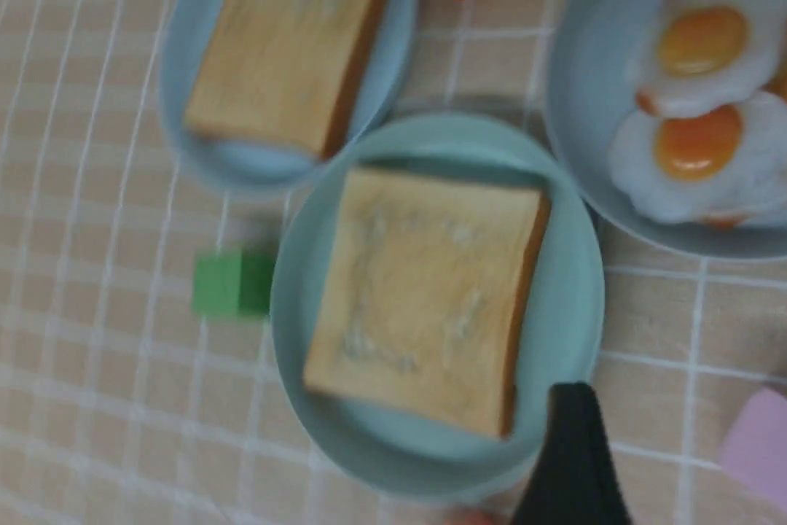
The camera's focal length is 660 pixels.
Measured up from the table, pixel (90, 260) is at 0 centimetres.
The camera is 31 centimetres above the table.
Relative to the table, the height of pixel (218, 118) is 2 centimetres.
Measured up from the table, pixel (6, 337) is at 0 centimetres.
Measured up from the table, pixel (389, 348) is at 3 centimetres.
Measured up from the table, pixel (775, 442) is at 4 centimetres.
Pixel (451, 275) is 3 centimetres above the table.
